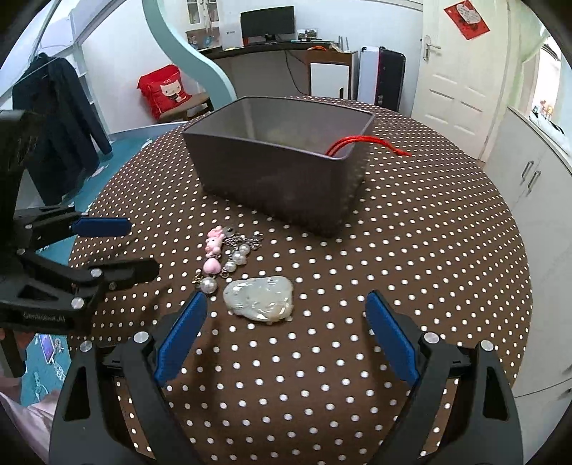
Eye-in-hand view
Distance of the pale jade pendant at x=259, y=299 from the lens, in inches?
That's 5.1 in.

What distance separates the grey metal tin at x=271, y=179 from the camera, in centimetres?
15.0 cm.

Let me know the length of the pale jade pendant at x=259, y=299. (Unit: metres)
Maybe 0.042 m.

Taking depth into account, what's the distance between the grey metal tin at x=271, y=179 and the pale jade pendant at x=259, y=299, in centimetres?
They're about 8.0 cm apart.

